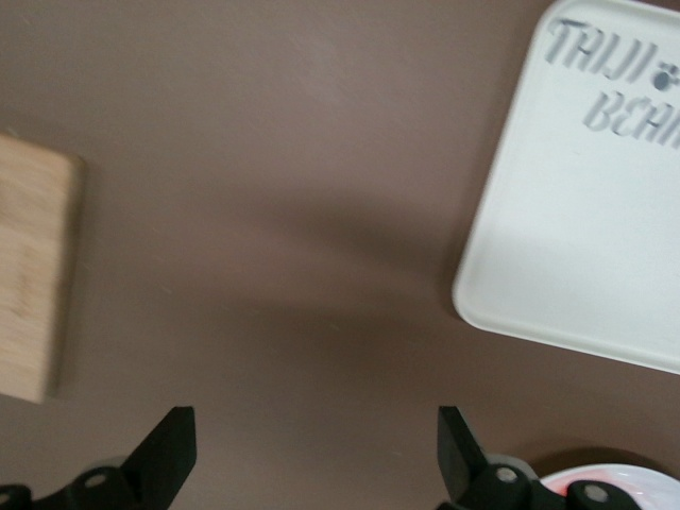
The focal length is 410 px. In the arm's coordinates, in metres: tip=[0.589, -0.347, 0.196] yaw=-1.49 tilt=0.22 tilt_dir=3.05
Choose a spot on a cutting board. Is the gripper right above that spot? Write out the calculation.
Cutting board: at (38, 177)
Spot straight below the gripper: (340, 260)
Gap right in the picture: about -0.244 m
Gap up in the picture: about 0.075 m
Picture right, in the arm's axes = (cos(yaw), sin(yaw)) = (cos(-1.49), sin(-1.49)) = (0.081, -0.997)
Picture up, in the arm's axes = (-sin(yaw), cos(yaw)) = (0.997, 0.081)
Move = gap right * picture right + gap up * picture up = -0.244 * (0.081, -0.997) + 0.075 * (0.997, 0.081) = (0.055, 0.249) m
Target = tip + move = (0.589, -0.347) + (0.055, 0.249) = (0.644, -0.098) m
Distance to move = sqrt(0.055^2 + 0.249^2) = 0.255 m
Lined up (within 0.02 m)? 0.255 >= 0.02, so no
